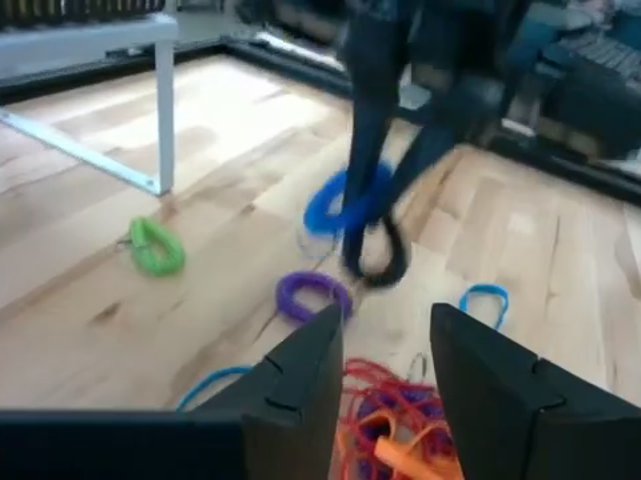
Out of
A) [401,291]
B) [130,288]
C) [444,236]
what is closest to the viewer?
[130,288]

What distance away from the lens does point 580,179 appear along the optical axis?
54.6cm

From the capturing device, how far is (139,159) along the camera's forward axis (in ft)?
1.35

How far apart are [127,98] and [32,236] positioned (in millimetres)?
262

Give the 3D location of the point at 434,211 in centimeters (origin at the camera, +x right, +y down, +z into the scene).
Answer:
(11.6, -2.9, 43.1)

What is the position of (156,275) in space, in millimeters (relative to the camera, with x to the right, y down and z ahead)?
(-109, 24, 299)

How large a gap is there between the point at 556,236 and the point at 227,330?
1.145ft

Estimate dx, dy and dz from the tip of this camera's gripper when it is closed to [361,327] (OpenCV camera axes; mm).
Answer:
(10, 39, 183)

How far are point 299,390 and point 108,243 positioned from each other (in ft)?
0.96

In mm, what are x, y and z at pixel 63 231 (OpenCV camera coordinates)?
(-182, -6, 318)

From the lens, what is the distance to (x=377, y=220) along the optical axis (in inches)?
8.15

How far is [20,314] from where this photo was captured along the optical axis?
257mm

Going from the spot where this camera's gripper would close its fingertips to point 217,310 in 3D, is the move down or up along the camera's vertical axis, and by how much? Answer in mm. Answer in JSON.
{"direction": "down", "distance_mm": 25}

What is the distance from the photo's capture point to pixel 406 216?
0.41m

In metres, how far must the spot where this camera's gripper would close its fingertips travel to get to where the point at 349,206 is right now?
0.10

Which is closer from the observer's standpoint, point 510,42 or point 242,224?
point 510,42

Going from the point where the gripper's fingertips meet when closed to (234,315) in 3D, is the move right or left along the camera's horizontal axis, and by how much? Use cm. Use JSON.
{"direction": "left", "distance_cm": 7.3}

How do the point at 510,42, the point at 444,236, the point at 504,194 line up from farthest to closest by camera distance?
the point at 504,194 > the point at 444,236 > the point at 510,42

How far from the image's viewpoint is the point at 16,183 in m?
0.35

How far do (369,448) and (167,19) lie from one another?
0.29 m

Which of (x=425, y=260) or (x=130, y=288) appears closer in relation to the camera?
(x=130, y=288)

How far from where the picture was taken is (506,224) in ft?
1.42

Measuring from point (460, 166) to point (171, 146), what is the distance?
13.42 inches

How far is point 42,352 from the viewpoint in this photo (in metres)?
0.24

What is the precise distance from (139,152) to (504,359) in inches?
16.41

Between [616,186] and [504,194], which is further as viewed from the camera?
[616,186]

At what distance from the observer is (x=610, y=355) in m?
0.31
